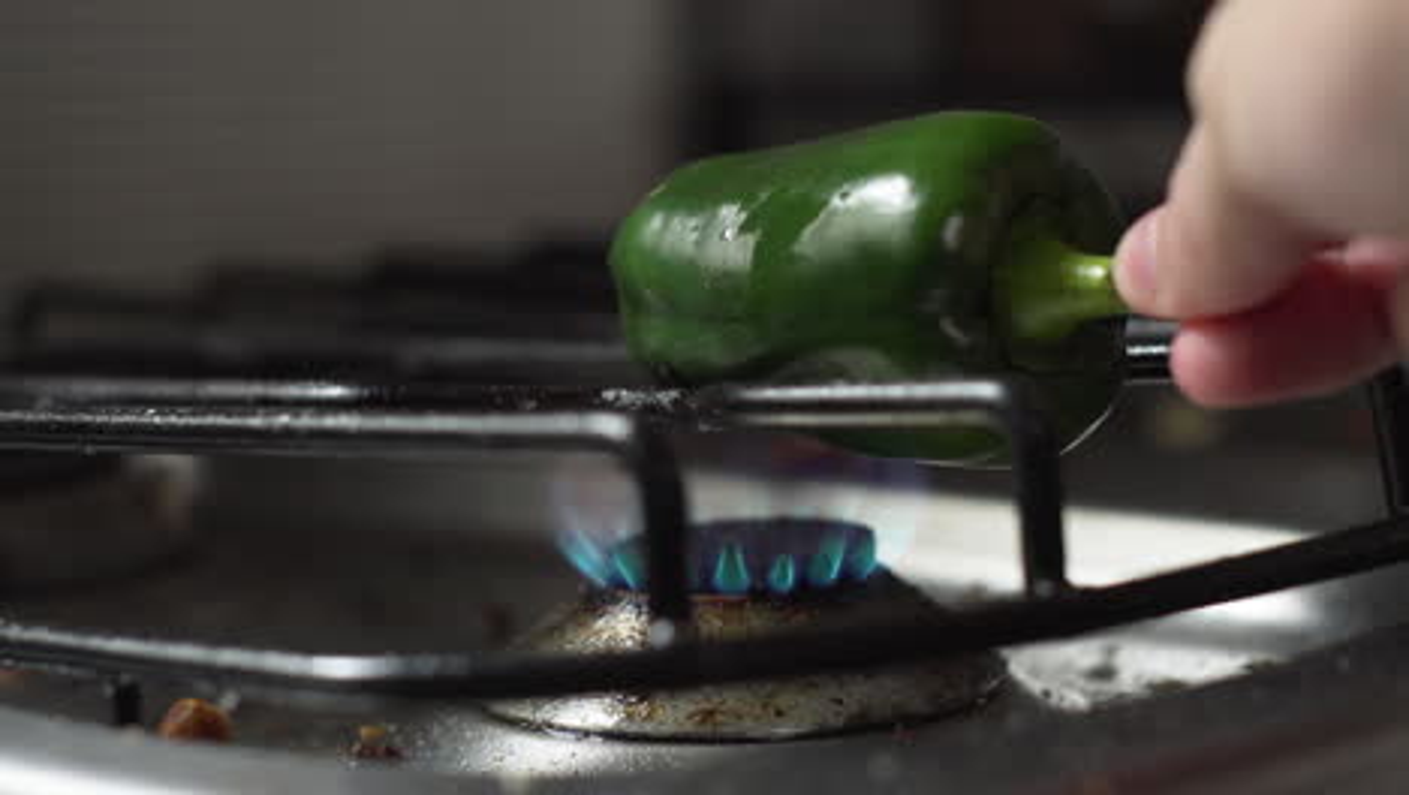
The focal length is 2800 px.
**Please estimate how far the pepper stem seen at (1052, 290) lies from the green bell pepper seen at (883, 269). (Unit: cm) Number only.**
3.5

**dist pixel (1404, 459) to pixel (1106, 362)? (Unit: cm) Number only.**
6.5

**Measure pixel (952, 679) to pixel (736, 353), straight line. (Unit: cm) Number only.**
8.4

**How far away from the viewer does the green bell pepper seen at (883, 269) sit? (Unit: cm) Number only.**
56.1

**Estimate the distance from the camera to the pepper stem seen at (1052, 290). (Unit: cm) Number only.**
54.8

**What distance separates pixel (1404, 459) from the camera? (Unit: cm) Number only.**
57.0

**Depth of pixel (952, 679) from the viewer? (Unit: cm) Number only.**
55.3

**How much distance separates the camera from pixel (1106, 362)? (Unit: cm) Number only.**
56.5

